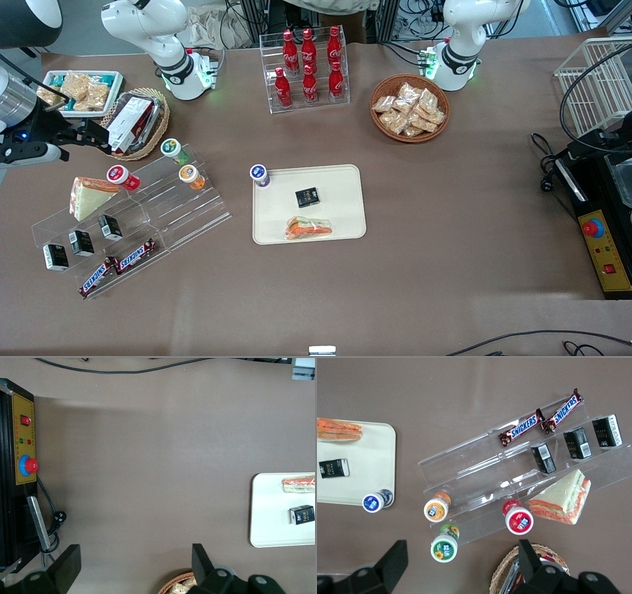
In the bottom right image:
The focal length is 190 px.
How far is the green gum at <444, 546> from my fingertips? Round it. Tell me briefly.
Right now, the green gum at <444, 546> is 0.27 m from the gripper tips.
